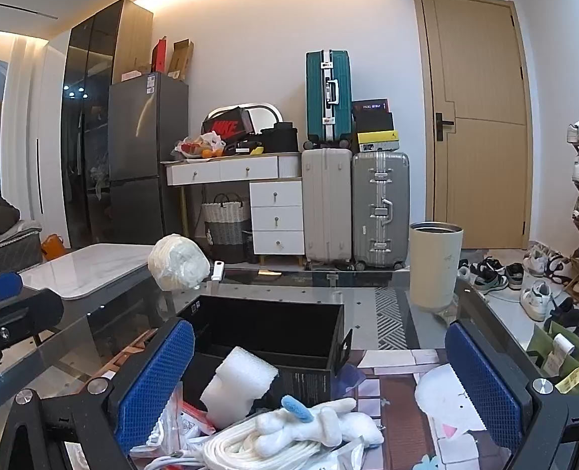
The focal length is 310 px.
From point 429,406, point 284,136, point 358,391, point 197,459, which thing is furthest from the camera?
point 284,136

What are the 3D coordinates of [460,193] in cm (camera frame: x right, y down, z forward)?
(128.7, -31.6, 206.7)

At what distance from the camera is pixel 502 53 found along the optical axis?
1.689m

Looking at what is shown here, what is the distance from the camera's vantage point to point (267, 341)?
34.3cm

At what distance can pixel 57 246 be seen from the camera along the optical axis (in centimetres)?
218.7

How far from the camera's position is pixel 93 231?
7.977ft

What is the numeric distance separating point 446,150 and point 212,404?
2.309 metres

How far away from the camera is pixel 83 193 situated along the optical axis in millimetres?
2382

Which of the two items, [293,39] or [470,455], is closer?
[470,455]

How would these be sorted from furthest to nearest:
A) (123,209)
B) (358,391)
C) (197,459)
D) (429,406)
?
(123,209) > (358,391) > (429,406) > (197,459)

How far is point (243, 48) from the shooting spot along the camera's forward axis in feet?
7.197

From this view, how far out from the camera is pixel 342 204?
5.982 ft

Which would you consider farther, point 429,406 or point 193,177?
point 193,177

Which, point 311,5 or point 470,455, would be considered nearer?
point 470,455

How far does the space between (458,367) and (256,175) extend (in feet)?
6.231

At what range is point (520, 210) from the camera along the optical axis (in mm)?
1957

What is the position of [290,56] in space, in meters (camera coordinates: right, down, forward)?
(-0.024, -1.402, 2.128)

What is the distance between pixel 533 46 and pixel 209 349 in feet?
9.508

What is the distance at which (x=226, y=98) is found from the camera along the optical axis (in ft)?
7.630

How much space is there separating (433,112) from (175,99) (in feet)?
6.546

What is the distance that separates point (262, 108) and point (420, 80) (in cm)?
123.0

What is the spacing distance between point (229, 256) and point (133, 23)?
91.95 inches

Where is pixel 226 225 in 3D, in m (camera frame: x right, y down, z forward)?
(-0.435, -0.065, 2.102)
